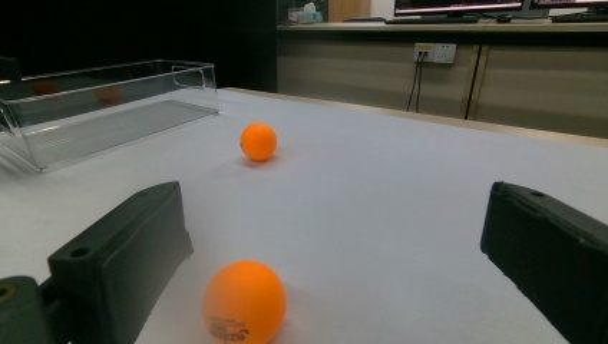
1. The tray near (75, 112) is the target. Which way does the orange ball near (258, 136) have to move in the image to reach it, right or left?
left
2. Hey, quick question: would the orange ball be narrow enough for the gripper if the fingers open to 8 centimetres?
Yes.
